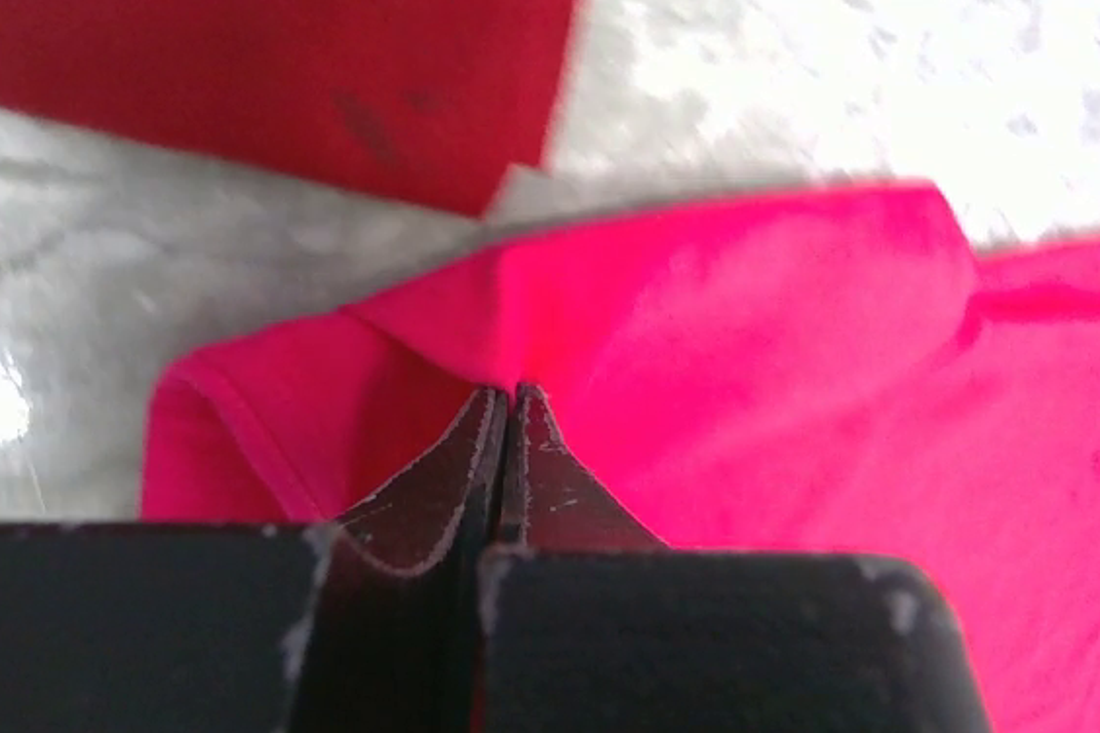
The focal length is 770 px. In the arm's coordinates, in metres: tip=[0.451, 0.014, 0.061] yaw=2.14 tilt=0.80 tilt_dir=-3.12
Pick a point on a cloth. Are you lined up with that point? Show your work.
Cloth: pixel (328, 10)
Going straight down, the gripper lands at: (487, 380)
Gap right in the picture ≈ -0.028 m
Gap up in the picture ≈ 0.073 m
Picture right, in the arm's axes = (cos(yaw), sin(yaw)) = (cos(2.14), sin(2.14)) = (-0.539, 0.842)
Picture up, in the arm's axes = (-sin(yaw), cos(yaw)) = (-0.842, -0.539)
Move = gap right × picture right + gap up × picture up = -0.028 × (-0.539, 0.842) + 0.073 × (-0.842, -0.539) = (-0.046, -0.063) m
New position = tip + move = (0.451, 0.014) + (-0.046, -0.063) = (0.405, -0.049) m
Length of the move = √((-0.046)² + (-0.063)²) = 0.078 m
Lined up (within 0.02 m)? 0.078 ≥ 0.02, so no
